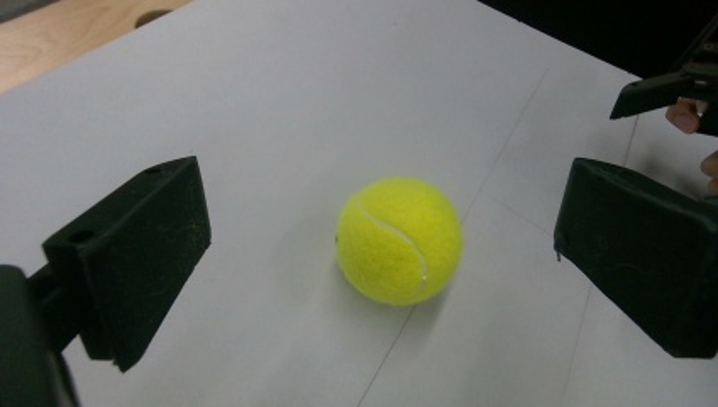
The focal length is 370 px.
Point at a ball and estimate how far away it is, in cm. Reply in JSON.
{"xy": [400, 239], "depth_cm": 16.6}
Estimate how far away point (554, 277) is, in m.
0.239
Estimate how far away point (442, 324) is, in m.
0.209
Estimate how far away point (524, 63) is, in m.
0.369
